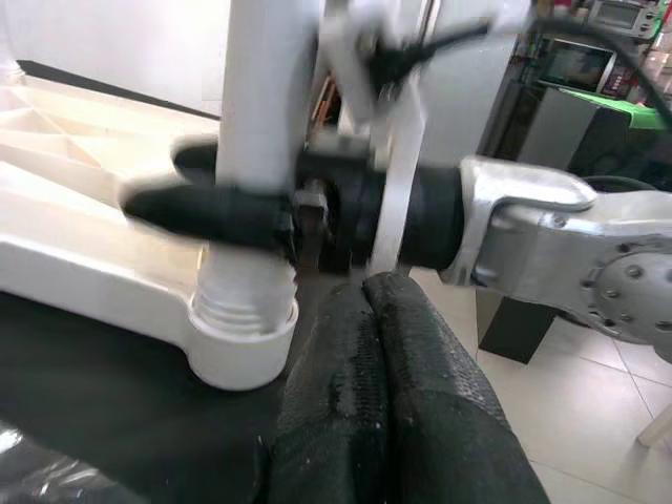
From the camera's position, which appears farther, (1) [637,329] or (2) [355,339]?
(1) [637,329]

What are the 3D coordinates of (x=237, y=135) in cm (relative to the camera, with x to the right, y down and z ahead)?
(-4.5, -5.2, 19.1)

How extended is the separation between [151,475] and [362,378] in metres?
0.182

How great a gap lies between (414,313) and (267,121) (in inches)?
5.38

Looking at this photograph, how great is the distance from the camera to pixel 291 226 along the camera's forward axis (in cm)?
18.3

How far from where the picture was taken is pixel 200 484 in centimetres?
19.9

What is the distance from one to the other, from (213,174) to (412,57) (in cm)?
11.8

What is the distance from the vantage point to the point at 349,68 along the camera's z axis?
0.170 m

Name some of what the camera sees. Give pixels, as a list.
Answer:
- microwave (580, 65)

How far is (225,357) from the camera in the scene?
0.789 ft

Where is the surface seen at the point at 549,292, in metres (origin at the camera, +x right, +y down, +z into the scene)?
(0.092, 0.018, 0.188)

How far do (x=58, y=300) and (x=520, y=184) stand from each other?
274 millimetres

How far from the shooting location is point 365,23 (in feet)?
0.525

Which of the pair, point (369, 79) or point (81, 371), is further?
point (81, 371)

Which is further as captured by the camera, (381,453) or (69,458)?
(69,458)

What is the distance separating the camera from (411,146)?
169 millimetres

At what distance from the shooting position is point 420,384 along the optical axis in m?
0.061

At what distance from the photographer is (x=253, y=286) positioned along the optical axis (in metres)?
0.223
